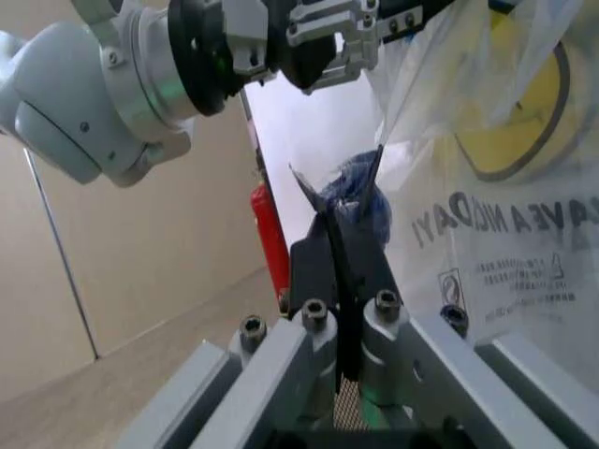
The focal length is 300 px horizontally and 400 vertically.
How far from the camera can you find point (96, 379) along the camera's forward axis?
1609 mm

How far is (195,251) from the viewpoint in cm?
217.6

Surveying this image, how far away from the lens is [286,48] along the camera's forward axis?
7.90 inches

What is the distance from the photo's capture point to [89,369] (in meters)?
1.83

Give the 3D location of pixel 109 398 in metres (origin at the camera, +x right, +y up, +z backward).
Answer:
(-0.825, -0.570, -1.318)

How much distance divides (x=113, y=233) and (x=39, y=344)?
2.186 feet

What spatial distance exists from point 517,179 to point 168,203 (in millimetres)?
2148

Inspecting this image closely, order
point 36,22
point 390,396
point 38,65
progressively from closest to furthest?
point 390,396 < point 38,65 < point 36,22

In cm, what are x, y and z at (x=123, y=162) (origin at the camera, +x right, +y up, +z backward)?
(-15.0, 4.1, -26.0)

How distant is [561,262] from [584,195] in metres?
0.04

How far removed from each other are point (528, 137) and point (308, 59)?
0.599 feet

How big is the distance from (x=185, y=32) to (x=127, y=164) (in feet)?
0.35

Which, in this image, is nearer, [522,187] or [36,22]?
[522,187]

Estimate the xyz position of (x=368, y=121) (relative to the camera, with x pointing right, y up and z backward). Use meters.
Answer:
(0.119, 0.130, -0.504)

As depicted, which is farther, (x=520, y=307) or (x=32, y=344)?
(x=32, y=344)

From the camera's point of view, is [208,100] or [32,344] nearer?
[208,100]

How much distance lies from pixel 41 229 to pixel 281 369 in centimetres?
239.6

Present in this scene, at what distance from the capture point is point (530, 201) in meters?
0.24

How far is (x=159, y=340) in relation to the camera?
1.77 metres

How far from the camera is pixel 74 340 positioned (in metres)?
1.94

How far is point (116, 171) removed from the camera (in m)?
0.26

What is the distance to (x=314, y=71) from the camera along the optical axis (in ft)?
0.69

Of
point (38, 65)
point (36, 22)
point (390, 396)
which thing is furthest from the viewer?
point (36, 22)
